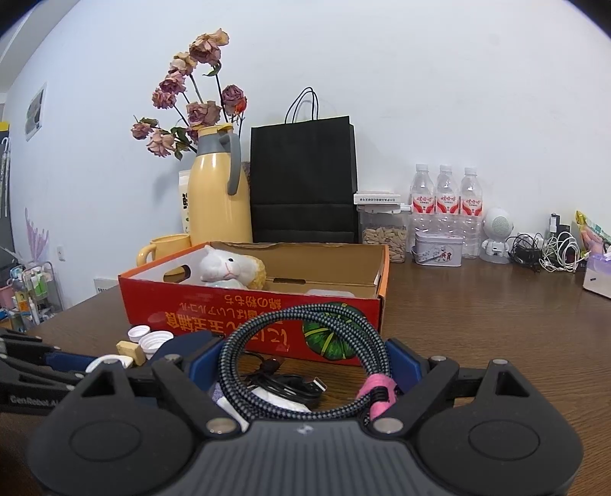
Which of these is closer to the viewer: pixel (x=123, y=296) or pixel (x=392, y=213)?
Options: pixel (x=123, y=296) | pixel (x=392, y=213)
pixel (x=123, y=296)
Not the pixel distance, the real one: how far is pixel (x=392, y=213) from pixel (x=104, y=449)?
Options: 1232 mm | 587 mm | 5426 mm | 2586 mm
587 mm
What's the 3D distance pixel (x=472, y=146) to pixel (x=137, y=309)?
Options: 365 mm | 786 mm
786 mm
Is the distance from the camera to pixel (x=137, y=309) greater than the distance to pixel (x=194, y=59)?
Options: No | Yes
No
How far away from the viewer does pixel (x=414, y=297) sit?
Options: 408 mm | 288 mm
408 mm
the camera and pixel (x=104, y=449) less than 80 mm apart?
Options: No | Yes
Yes
